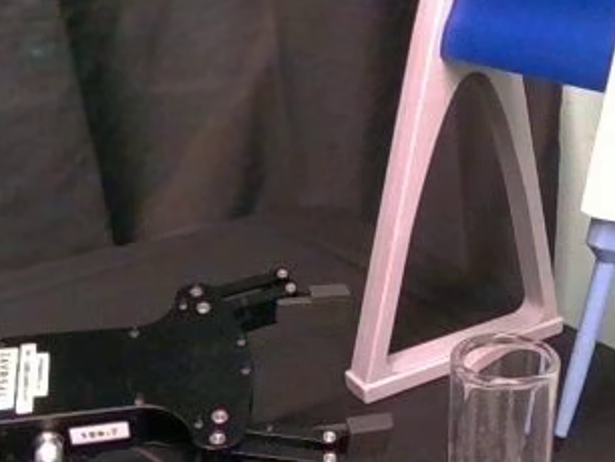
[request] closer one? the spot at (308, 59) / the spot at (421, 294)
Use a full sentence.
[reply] Of the spot at (308, 59) and the spot at (421, 294), the one in front from the camera's view is the spot at (421, 294).
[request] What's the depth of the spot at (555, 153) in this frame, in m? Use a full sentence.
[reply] Relative to the camera, the spot at (555, 153) sits at a depth of 0.892 meters.
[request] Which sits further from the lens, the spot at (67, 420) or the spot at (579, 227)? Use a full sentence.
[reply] Of the spot at (579, 227) and the spot at (67, 420), the one with the larger depth is the spot at (579, 227).
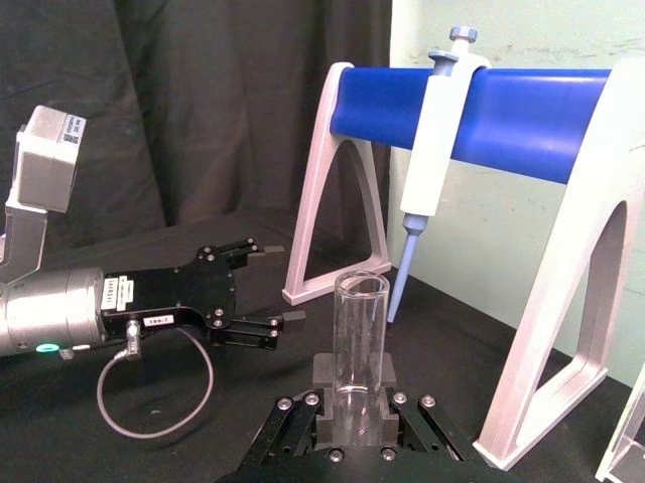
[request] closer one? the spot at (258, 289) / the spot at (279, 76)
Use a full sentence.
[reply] Of the spot at (258, 289) and the spot at (279, 76), the one in front from the camera's view is the spot at (258, 289).
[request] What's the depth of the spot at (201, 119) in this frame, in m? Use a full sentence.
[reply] Relative to the camera, the spot at (201, 119) sits at a depth of 0.685 meters.
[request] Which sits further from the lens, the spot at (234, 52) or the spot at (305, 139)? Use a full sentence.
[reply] Of the spot at (305, 139) and the spot at (234, 52), the one with the larger depth is the spot at (305, 139).
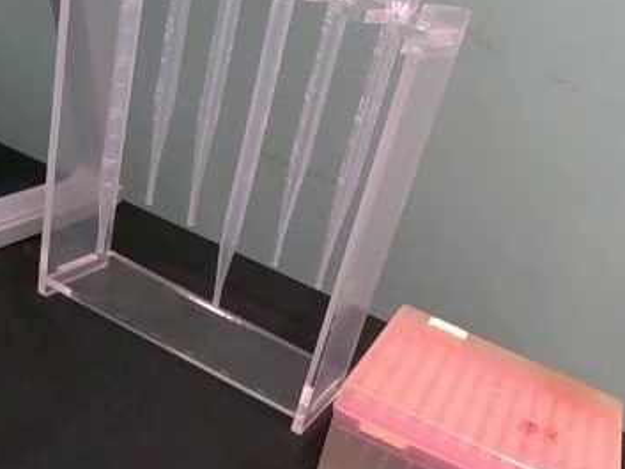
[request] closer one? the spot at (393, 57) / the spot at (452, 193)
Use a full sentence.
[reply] Of the spot at (393, 57) and the spot at (452, 193), the one in front from the camera's view is the spot at (393, 57).
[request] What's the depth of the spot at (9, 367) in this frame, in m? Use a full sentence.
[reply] Relative to the camera, the spot at (9, 367) sits at a depth of 0.317 meters.
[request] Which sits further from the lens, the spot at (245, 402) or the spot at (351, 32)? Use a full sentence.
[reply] Of the spot at (351, 32) and the spot at (245, 402), the one with the larger depth is the spot at (351, 32).
